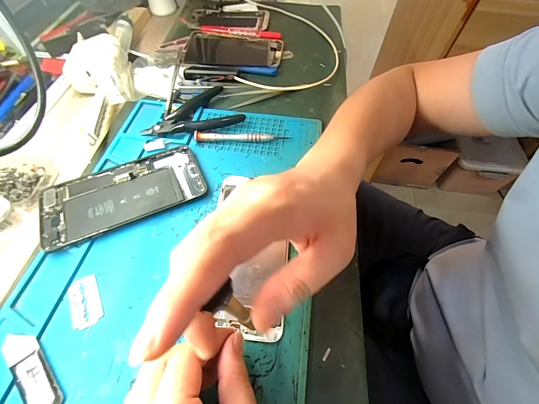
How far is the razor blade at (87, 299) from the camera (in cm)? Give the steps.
Edge pixels: (79, 279), (89, 327)
Physical size across the view ≈ 4.1 cm
Apparent size = √((89 - 79)² + (327 - 279)²) = 49 px
Focal length ≈ 260 px
Depth = focal length × physical size / apparent size = 260 × 4.1 / 49 = 21.8 cm
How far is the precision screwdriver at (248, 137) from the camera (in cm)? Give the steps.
Edge pixels: (194, 135), (291, 138)
Physical size across the view ≈ 11.7 cm
Apparent size = √((291 - 194)² + (138 - 135)²) = 97 px
Depth = focal length × physical size / apparent size = 260 × 11.7 / 97 = 31.4 cm
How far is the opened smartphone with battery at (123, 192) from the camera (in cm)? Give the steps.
Edge pixels: (39, 224), (200, 168)
Physical size across the view ≈ 17.7 cm
Apparent size = √((200 - 39)² + (224 - 168)²) = 170 px
Depth = focal length × physical size / apparent size = 260 × 17.7 / 170 = 27.1 cm
